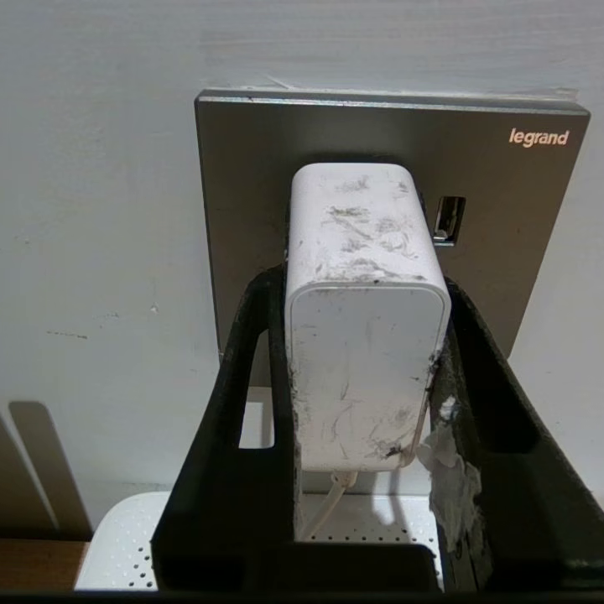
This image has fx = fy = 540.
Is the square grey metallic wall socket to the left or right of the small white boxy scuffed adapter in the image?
Right.

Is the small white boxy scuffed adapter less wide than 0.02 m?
No.

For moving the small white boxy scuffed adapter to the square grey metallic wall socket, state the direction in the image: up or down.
Up.

